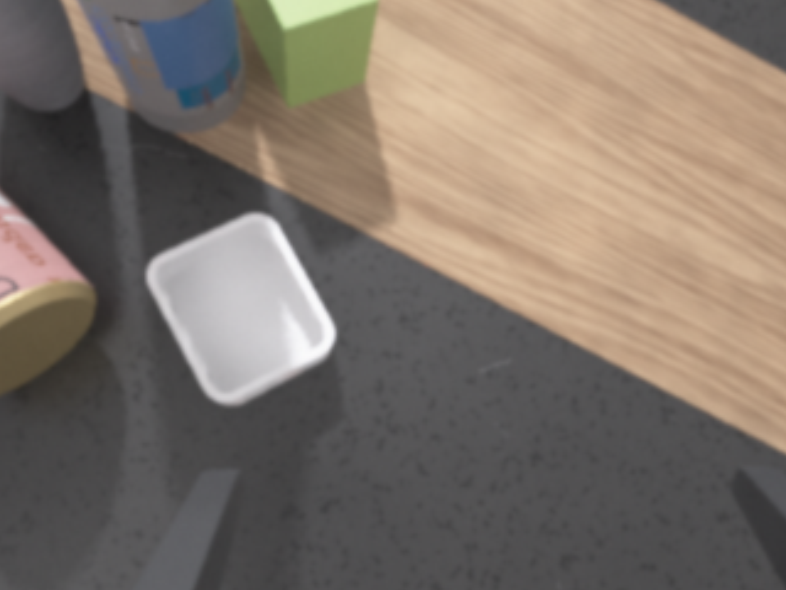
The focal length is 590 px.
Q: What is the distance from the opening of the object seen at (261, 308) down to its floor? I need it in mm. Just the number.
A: 19
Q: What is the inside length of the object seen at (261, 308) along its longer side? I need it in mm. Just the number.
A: 63
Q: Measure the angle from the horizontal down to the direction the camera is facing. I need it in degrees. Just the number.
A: 73
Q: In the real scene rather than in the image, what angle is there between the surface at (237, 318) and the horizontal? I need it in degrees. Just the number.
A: 0
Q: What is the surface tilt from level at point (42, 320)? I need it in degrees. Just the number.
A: 90
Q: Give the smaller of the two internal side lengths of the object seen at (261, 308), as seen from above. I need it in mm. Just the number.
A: 53
